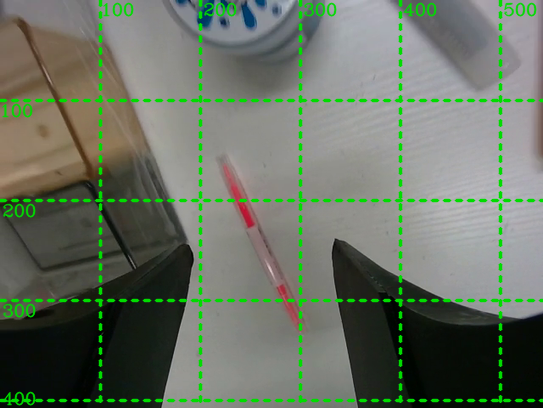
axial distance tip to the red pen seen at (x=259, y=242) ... 5 centimetres.
